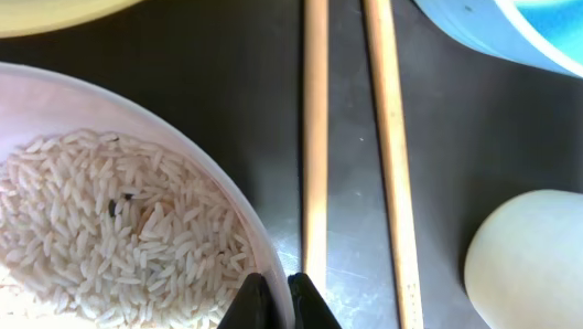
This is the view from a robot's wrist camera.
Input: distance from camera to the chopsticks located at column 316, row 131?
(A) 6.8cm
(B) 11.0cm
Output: B
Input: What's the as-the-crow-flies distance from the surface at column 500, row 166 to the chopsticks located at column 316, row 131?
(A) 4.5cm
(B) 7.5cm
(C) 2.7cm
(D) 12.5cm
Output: B
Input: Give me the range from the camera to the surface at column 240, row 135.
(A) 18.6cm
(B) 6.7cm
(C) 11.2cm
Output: C
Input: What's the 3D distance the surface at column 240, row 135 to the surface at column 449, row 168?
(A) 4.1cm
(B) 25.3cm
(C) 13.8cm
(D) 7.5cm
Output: D
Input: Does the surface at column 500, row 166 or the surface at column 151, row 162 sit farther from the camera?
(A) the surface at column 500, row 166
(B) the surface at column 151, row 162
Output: A
